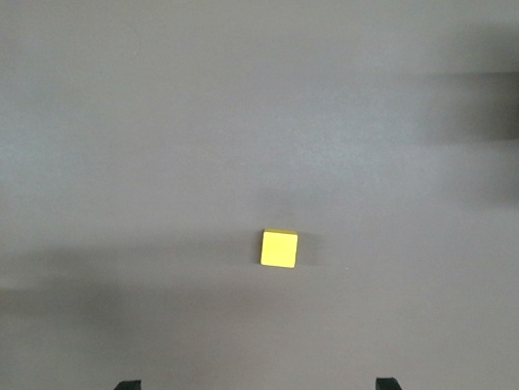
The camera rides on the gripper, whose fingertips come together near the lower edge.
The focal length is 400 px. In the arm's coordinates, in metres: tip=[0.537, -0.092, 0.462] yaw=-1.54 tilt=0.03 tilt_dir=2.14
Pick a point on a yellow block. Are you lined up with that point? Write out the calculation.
Yellow block: pixel (279, 242)
Going straight down, the gripper lands at: (282, 245)
Gap right in the picture ~ -0.004 m
Gap up in the picture ~ 0.004 m
Picture right, in the arm's axes = (cos(yaw), sin(yaw)) = (cos(-1.54), sin(-1.54)) = (0.031, -1.000)
Picture up, in the arm's axes = (-sin(yaw), cos(yaw)) = (1.000, 0.031)
Move = gap right * picture right + gap up * picture up = -0.004 * (0.031, -1.000) + 0.004 * (1.000, 0.031) = (0.004, 0.004) m
Target = tip + move = (0.537, -0.092) + (0.004, 0.004) = (0.541, -0.088) m
Length of the move = sqrt(0.004**2 + 0.004**2) = 0.006 m
Lined up (within 0.02 m)? 0.006 < 0.02, so yes
